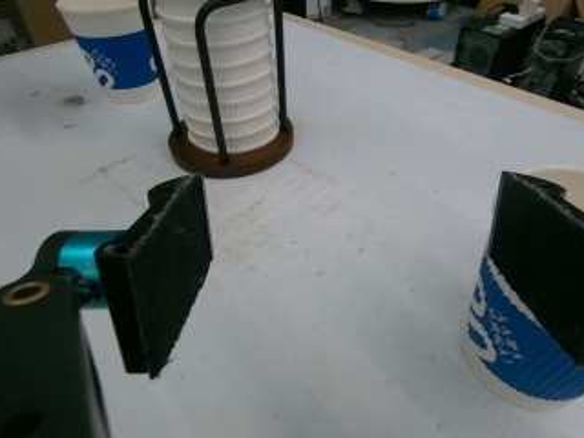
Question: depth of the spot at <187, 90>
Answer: 296 mm

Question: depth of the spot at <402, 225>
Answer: 269 mm

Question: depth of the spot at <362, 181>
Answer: 308 mm

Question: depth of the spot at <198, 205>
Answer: 102 mm

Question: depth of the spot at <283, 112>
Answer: 335 mm

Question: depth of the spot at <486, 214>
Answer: 274 mm

